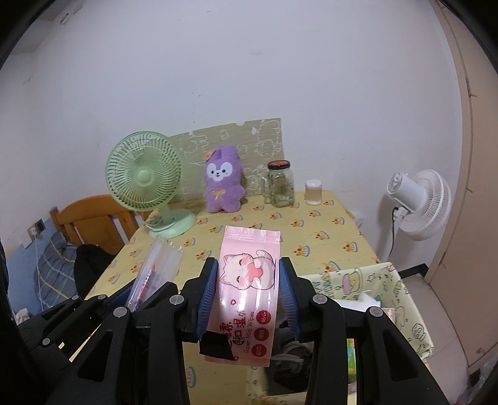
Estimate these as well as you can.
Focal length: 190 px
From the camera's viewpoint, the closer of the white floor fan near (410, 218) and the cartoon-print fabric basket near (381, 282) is the cartoon-print fabric basket.
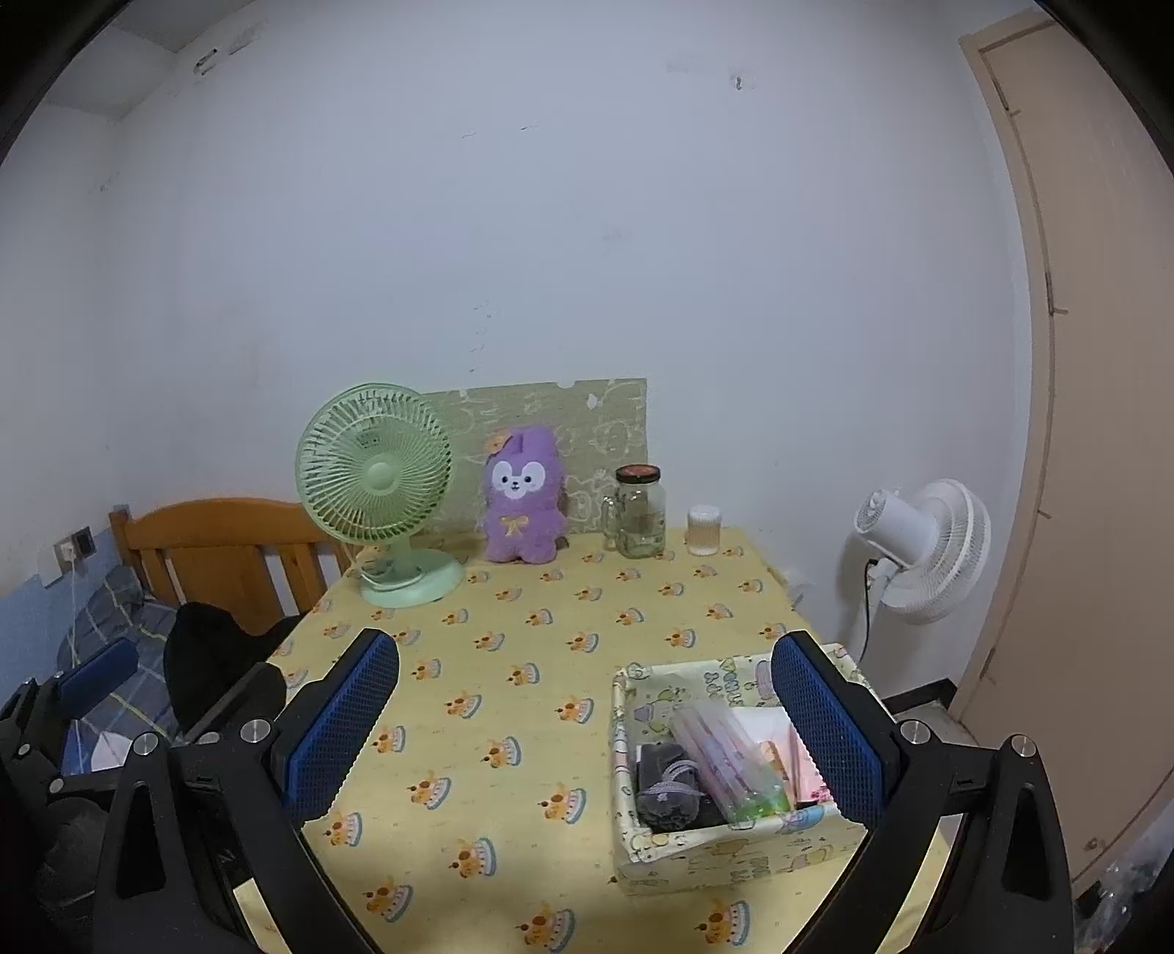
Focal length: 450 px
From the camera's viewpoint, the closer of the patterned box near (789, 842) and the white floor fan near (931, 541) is the patterned box.
